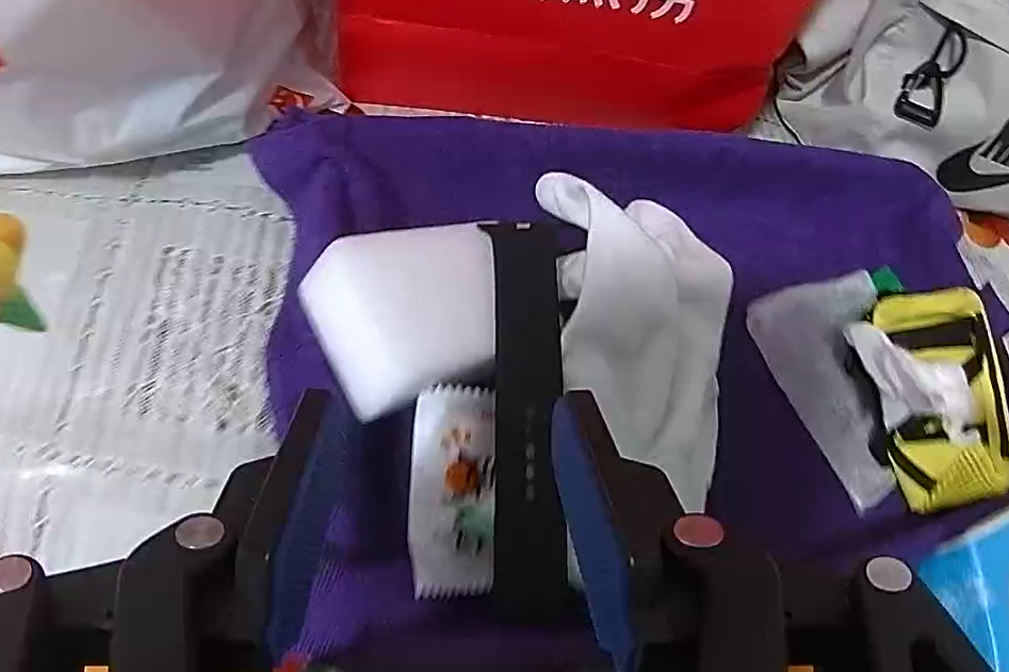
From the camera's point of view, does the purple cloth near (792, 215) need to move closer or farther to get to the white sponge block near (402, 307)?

closer

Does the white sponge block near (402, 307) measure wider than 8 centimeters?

No

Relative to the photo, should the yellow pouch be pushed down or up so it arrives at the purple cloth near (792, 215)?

up

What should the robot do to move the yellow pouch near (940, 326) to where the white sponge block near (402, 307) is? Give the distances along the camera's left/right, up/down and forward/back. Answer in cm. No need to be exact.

left: 24 / up: 2 / back: 5

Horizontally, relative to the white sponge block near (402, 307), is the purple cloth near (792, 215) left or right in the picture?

right

